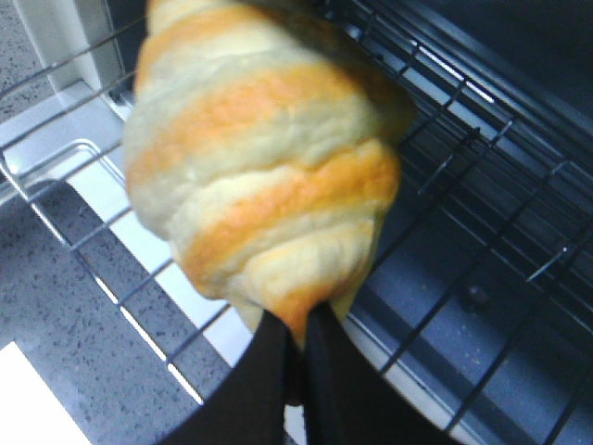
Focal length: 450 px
What's the camera's distance to point (234, 88)? No need to be exact. around 10 cm
Point (56, 358) and point (370, 207): which of them is farther from the lens? point (56, 358)
camera distance: point (473, 296) less than point (427, 138)? yep
